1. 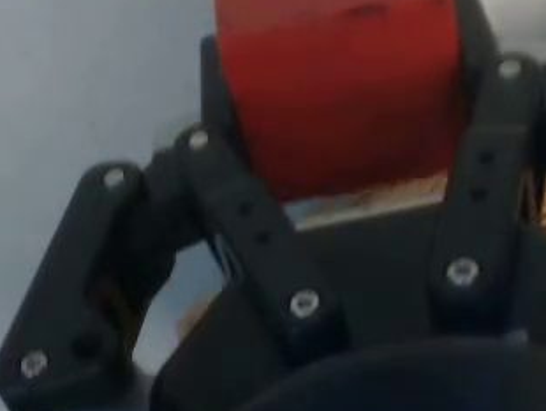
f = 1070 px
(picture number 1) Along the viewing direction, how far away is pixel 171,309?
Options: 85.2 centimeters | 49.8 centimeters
49.8 centimeters

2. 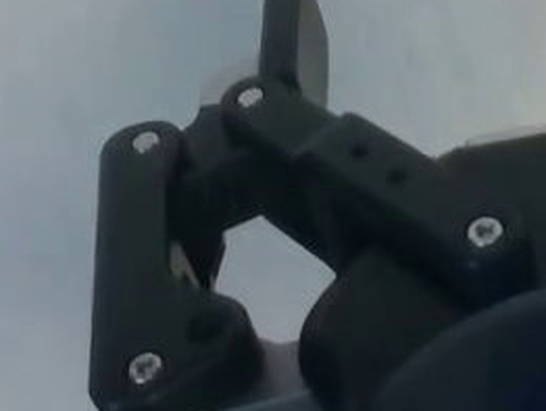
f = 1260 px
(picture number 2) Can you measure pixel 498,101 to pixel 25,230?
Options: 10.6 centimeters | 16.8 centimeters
16.8 centimeters

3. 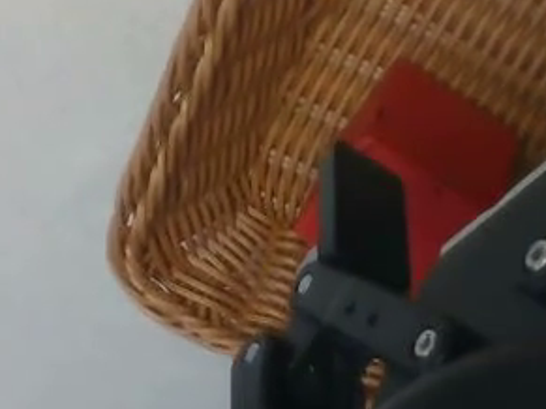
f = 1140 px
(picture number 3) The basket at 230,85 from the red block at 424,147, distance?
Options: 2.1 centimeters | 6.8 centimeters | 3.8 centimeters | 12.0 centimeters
6.8 centimeters

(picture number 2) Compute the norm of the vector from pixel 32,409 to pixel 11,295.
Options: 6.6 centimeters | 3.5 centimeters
6.6 centimeters

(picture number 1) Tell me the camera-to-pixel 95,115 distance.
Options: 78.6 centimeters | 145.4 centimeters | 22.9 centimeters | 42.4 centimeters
42.4 centimeters

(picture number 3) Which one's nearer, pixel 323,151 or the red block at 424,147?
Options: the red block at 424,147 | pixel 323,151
the red block at 424,147

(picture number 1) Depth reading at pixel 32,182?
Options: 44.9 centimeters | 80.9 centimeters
44.9 centimeters

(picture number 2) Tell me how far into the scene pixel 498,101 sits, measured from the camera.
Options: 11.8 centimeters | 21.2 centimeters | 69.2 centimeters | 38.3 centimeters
38.3 centimeters

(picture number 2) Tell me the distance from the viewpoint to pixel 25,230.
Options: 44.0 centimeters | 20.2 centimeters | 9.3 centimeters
44.0 centimeters

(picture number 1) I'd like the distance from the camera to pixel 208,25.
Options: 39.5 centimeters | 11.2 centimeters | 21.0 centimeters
39.5 centimeters

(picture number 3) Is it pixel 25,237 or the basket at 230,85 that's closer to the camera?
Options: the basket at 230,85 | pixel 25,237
the basket at 230,85

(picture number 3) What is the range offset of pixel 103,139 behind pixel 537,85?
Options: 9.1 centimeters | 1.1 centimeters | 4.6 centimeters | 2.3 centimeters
9.1 centimeters

